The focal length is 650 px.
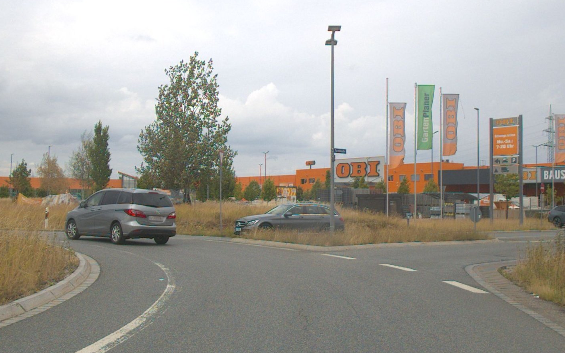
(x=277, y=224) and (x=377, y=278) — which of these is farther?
(x=277, y=224)

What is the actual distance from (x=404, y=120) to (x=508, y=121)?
726cm

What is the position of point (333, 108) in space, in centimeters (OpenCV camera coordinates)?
(177, -229, 2280)

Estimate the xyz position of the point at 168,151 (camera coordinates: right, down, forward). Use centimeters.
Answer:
(-762, -157, 4265)

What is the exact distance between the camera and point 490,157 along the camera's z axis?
45884 mm

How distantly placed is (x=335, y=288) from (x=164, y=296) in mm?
2945

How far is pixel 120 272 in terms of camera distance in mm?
11923

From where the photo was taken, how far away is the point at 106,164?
5024 cm

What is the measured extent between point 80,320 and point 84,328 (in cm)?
36

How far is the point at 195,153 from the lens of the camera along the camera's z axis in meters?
43.1

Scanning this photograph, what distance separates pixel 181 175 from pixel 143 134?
413 cm

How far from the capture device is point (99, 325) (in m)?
7.11

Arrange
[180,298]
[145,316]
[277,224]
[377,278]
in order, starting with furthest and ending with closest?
[277,224] > [377,278] > [180,298] > [145,316]

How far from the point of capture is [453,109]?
48.3 m

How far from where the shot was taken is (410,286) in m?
11.0

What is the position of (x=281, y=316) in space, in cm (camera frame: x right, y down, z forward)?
(-2, 168, 810)

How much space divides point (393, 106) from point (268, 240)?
2531cm

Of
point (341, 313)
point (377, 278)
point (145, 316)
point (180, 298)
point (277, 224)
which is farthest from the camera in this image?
point (277, 224)

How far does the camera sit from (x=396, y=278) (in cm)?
1190

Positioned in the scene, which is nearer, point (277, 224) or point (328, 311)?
point (328, 311)

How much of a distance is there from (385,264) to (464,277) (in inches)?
92.7

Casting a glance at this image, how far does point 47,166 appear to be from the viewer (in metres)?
75.0

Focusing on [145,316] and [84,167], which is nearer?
[145,316]
